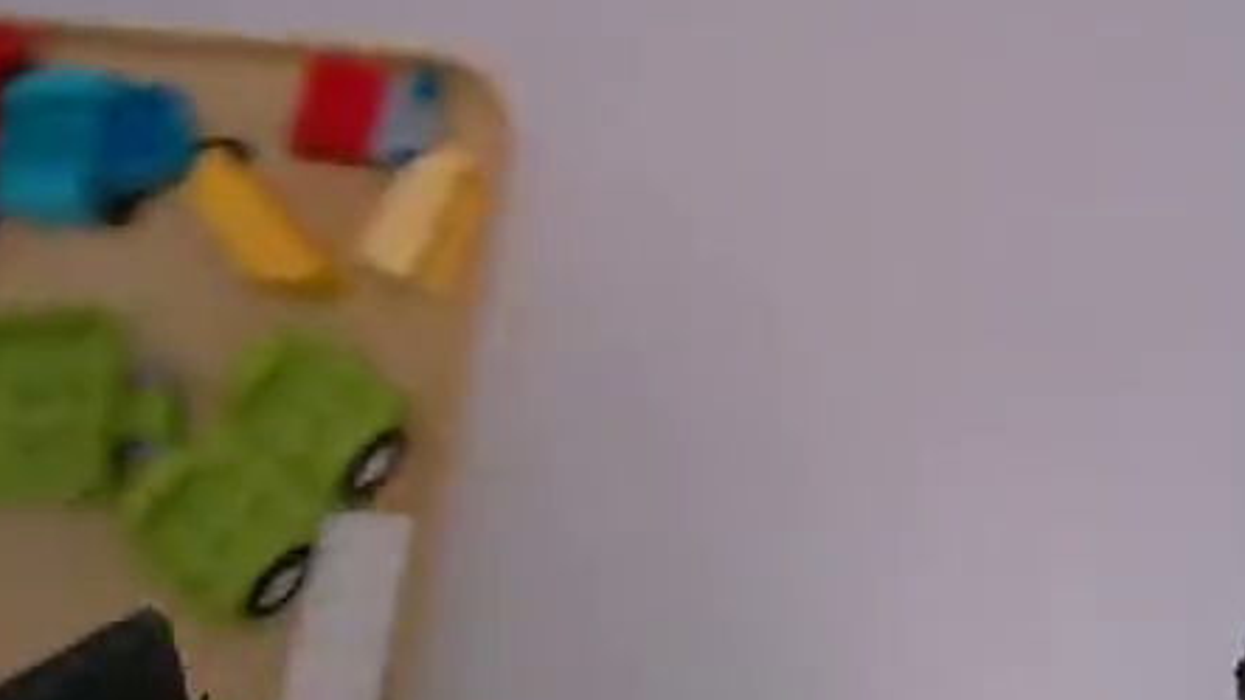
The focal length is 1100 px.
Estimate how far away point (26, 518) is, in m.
0.383
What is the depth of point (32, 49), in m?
0.432
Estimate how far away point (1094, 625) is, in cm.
36.2
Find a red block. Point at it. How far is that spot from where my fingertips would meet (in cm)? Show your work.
Where the fingertips would meet: at (721, 670), depth ≈ 9.5 cm
Red block: at (344, 85), depth ≈ 40.3 cm
Forward = object depth − fingertip depth = 40.3 − 9.5 = 30.8 cm
Right of the fingertips ≈ -13.7 cm
Down from the fingertips ≈ -10.3 cm
Straight-line distance = √(forward² + right² + down²) = √(30.8² + (-13.7)² + (-10.3)²) = 35.2 cm
